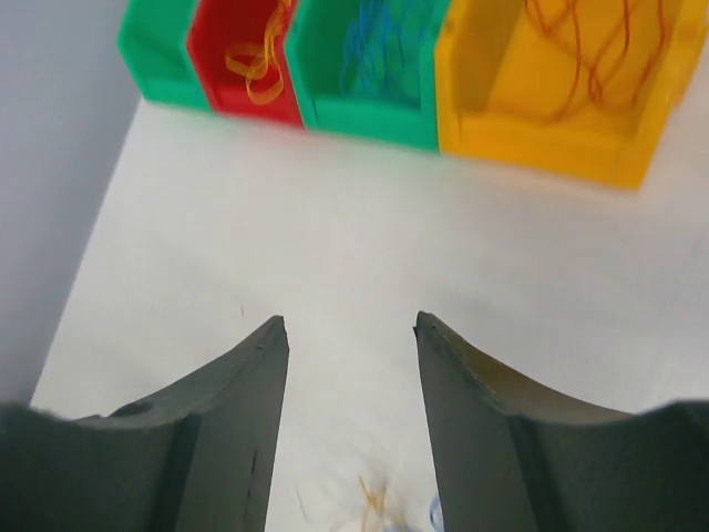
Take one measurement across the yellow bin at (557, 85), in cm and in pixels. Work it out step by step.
Physical size ~ 12.1 cm
Edges: (437, 94), (682, 94)
Size in the image = 682 - 437 = 245 px
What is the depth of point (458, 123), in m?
0.264
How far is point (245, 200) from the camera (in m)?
0.419
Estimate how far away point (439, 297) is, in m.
0.307
